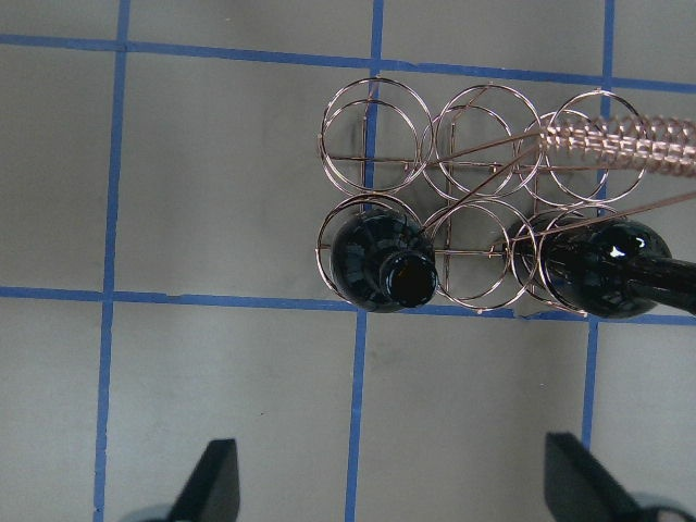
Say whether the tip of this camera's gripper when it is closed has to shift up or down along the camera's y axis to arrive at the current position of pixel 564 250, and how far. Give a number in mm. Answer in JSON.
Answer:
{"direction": "up", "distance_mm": 65}

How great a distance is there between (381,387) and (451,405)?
0.241 feet

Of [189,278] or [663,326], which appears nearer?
[189,278]

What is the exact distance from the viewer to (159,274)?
1.581 ft

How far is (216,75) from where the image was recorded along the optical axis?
48.1 centimetres

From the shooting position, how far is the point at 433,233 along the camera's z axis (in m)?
0.478

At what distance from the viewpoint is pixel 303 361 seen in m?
0.493

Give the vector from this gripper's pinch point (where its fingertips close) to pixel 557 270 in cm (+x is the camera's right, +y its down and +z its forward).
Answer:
(14.0, -5.1, 21.5)

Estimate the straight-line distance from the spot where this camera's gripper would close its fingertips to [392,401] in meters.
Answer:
0.350

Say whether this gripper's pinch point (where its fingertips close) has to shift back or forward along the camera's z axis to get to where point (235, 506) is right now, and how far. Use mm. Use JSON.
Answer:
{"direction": "back", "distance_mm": 18}

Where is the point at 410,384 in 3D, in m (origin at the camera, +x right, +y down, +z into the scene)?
(0.056, 0.126, 0.500)

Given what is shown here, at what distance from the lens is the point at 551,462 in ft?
0.459

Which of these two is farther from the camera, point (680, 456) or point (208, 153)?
point (680, 456)

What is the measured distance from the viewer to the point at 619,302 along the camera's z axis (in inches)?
13.25

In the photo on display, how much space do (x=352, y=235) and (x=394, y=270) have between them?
0.317 ft

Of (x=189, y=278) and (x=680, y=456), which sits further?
(x=680, y=456)

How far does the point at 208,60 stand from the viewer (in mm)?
480

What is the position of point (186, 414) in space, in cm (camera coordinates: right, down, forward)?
(-16.3, 15.2, 48.7)

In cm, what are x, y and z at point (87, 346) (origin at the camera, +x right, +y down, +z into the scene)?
(-25.5, 8.5, 47.9)

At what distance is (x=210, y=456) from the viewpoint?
132 mm

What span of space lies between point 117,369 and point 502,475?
0.395 m

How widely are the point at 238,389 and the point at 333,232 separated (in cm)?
17.9

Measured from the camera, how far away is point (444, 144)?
0.497m

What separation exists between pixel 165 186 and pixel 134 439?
0.246m
